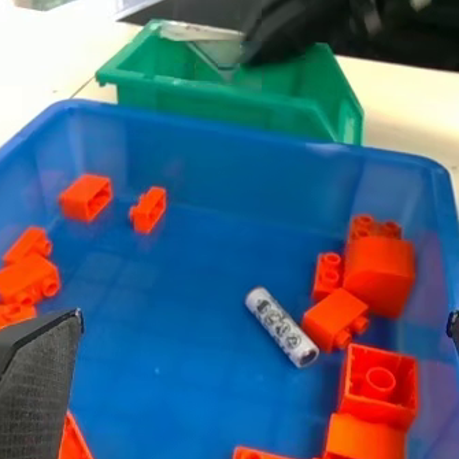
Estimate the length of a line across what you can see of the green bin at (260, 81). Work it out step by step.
Real size ≈ 18.1 cm
Edge pixels: (115, 55), (355, 98)
Size in the image = √((355 − 115)² + (98 − 55)²) = 244 px
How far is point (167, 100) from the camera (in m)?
0.329
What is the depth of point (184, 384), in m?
0.243
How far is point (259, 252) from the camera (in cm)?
31.7
